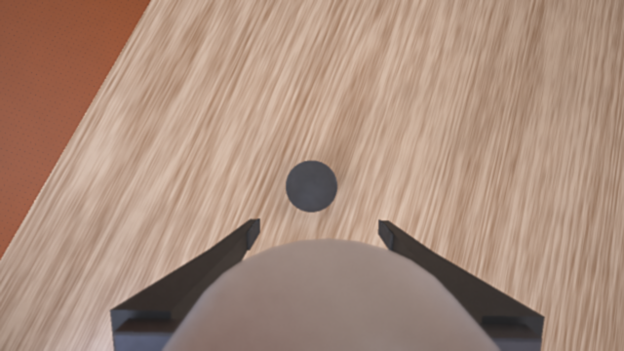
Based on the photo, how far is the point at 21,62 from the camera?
0.843 m

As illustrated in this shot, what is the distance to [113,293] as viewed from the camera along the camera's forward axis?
8.33 inches

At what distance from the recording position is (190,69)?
25.0 centimetres

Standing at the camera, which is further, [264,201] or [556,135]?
[556,135]

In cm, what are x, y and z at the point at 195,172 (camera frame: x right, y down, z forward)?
(-10.1, -0.3, 23.5)

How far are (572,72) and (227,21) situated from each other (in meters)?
0.374

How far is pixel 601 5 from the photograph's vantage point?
0.323 meters

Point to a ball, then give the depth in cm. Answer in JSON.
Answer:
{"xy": [311, 186], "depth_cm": 20.1}

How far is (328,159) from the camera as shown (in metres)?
0.250

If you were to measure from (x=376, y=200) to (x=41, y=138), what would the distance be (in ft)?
3.424

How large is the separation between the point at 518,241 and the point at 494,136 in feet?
0.344

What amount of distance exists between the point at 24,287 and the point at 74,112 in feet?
2.822

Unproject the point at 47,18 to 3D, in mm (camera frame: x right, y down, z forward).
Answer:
(-854, -508, 876)

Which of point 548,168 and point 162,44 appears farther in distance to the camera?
point 548,168

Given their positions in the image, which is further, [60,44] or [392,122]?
[60,44]

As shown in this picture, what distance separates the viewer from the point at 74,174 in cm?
22.3

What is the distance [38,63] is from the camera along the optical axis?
0.848 meters

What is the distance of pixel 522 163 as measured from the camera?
0.274 metres
